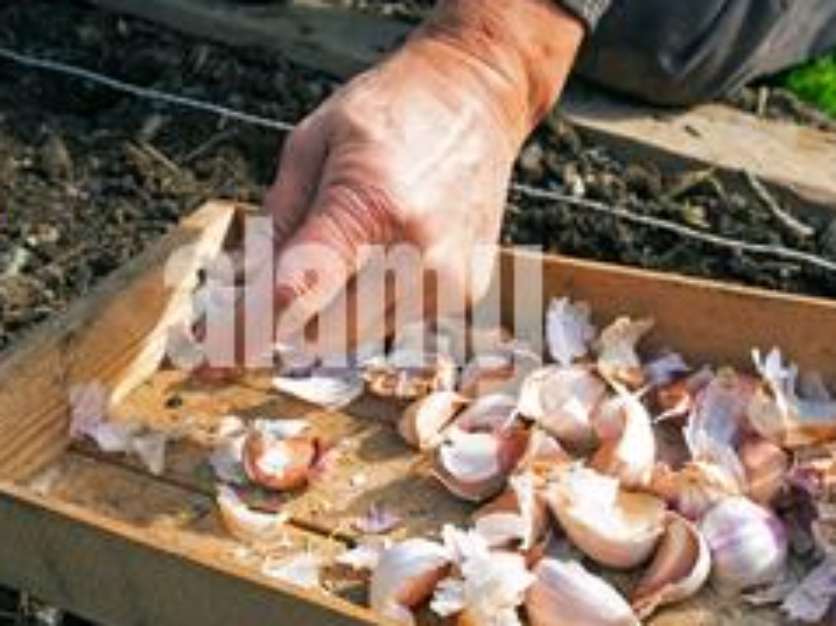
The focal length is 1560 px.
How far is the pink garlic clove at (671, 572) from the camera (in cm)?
51.1
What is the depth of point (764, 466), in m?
0.56
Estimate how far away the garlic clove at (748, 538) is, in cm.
51.9
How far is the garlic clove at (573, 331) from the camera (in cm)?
62.2
